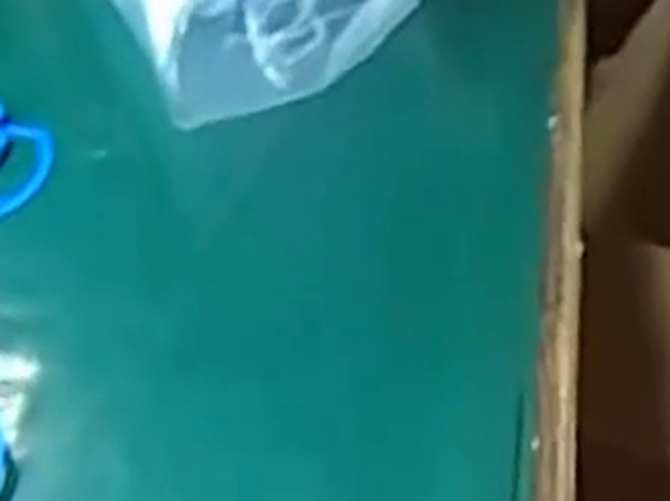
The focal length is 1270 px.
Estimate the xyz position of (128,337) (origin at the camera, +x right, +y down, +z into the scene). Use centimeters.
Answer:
(-8.3, 3.5, 50.6)

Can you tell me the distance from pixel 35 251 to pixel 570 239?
21.7 cm

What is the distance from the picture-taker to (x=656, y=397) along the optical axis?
0.955m

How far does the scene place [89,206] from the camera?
0.547m

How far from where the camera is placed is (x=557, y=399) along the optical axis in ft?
1.463

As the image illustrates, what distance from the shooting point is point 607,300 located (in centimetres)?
95.2

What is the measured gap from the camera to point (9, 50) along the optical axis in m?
1.234

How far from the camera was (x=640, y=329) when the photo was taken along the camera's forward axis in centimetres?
94.9

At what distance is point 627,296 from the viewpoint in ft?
3.130

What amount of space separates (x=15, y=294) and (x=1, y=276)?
0.038ft

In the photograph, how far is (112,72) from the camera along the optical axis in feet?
3.989

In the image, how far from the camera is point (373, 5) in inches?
24.36

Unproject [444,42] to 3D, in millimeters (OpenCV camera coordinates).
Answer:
(54, -104, 653)

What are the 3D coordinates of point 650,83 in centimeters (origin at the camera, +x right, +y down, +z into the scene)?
(29.3, -15.6, 125.0)

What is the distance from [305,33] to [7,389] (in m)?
0.247
